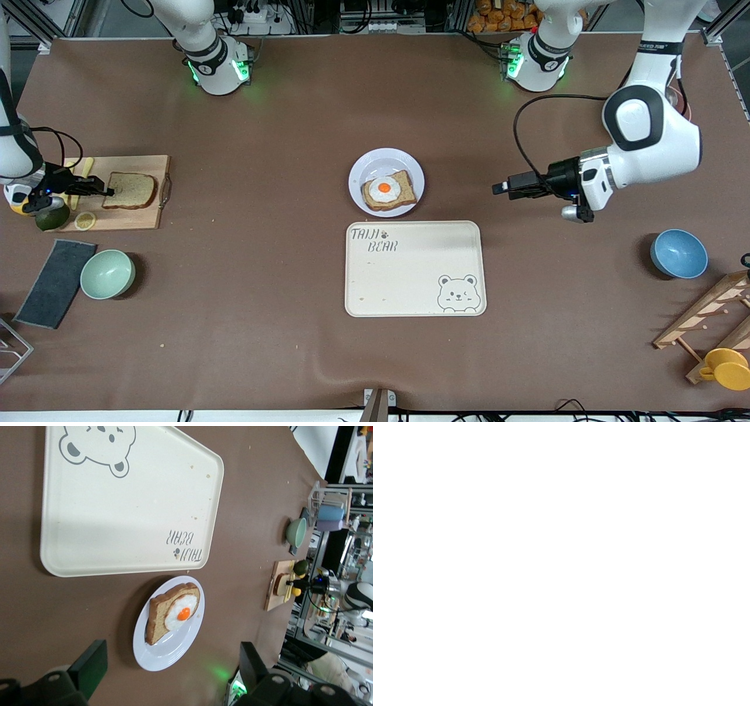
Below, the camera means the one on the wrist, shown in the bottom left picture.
Horizontally speaking, is the plate located at (166, 654) right of the tool tip?
A. Yes
B. No
Answer: B
please estimate depth for the plate located at (166, 654)
A. 51.7 cm
B. 25.3 cm
Answer: A
Gripper frame: the plate located at (166, 654)'s up/down offset from the tool axis?
A. down by 16.6 cm
B. up by 16.6 cm
Answer: A
